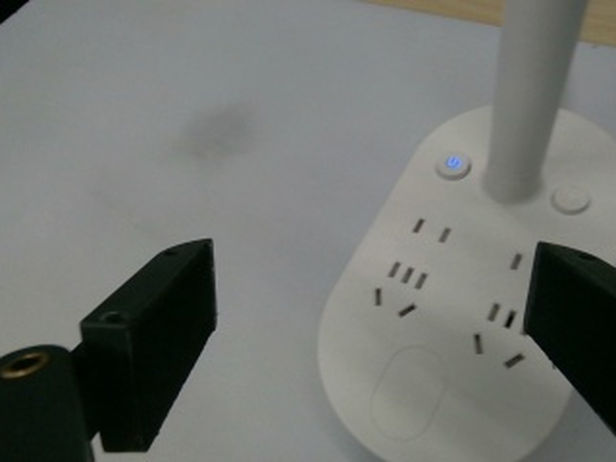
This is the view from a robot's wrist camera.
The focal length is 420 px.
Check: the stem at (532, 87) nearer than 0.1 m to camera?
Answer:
No
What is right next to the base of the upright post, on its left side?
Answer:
A small round button with a blue light is just to the left of the post's base.
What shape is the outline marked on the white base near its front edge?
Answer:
It is a rounded oval outline.
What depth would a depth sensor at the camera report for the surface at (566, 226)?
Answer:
0.168 m
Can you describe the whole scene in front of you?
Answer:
I see a white device with socket slots, two round buttons and an upright post, resting on a pale grey surface. Black gripper fingers reach in from the left and right edges, and a strip of wood-coloured surface shows at the top right.
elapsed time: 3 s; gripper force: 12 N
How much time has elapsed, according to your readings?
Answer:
The elapsed time is 3 s.
